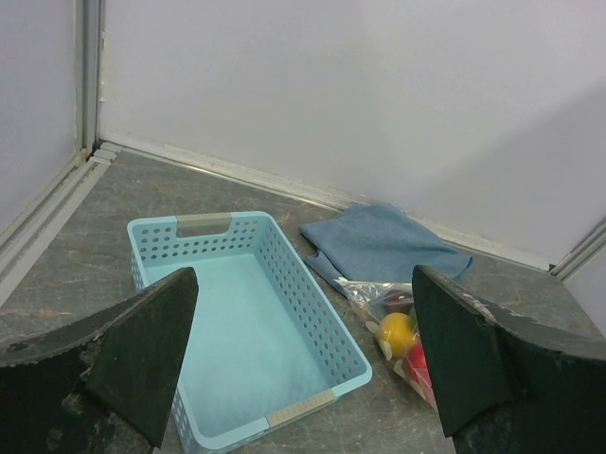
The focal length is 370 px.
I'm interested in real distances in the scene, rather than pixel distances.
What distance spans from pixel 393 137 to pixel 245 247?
392 millimetres

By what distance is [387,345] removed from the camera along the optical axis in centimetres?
52.5

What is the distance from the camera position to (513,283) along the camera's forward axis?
86.3cm

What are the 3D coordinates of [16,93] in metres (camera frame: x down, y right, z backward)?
(-0.172, -0.377, -0.472)

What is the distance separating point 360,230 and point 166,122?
17.22 inches

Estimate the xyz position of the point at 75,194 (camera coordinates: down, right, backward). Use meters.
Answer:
(-0.051, -0.371, -0.582)

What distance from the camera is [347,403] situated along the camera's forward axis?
47.4 cm

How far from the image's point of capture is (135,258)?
421 mm

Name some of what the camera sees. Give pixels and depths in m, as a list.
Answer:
- bag (396, 333): 0.520 m

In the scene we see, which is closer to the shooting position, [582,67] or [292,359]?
[292,359]

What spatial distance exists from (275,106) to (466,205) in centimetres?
50.8

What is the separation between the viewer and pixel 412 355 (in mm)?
470

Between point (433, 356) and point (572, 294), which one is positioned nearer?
point (433, 356)

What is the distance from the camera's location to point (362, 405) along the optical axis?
18.88 inches

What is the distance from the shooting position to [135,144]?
737mm

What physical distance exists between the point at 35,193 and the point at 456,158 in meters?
0.788

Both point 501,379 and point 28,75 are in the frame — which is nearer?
point 501,379

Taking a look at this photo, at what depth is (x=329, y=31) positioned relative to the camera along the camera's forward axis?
2.086 feet
